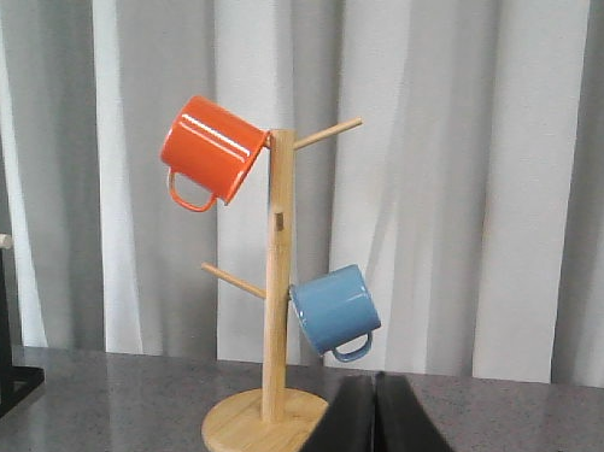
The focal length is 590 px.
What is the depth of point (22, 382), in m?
0.624
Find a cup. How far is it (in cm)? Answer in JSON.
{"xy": [212, 145], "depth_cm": 48.9}
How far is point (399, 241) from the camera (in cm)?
67.8
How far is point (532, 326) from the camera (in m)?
0.708
